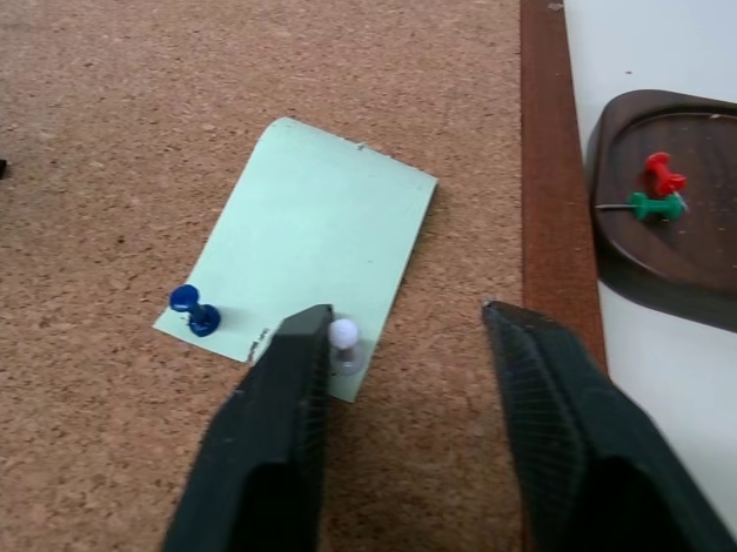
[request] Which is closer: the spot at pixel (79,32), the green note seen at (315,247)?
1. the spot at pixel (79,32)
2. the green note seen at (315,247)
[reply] 2
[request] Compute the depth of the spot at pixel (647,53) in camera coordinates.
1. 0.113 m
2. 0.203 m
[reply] 2
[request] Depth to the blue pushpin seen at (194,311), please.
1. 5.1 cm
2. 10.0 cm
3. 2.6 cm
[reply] 2
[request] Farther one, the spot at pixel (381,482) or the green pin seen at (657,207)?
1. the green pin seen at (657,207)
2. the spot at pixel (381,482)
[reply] 1
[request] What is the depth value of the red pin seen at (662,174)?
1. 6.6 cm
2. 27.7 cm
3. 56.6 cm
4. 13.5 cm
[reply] 4
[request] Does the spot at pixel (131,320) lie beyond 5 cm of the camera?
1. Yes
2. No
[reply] 1
